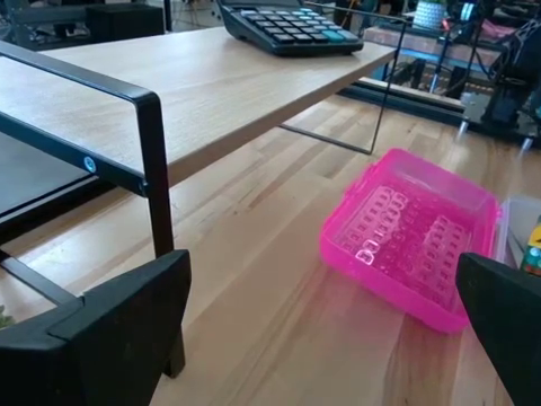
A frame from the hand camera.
- the spot at pixel 339,354 depth from viewpoint: 23.6 cm
- sensor-to-spot at pixel 513,237 distance: 34.2 cm
- farther object (the spot at pixel 14,262 | the spot at pixel 159,312): The spot at pixel 14,262
- the spot at pixel 151,248 depth from viewpoint: 31.1 cm
- the spot at pixel 80,318 z-depth: 6.7 cm
- the spot at pixel 184,387 camera distance: 21.6 cm
- distance from the spot at pixel 184,387 to the spot at pixel 14,262: 17.2 cm
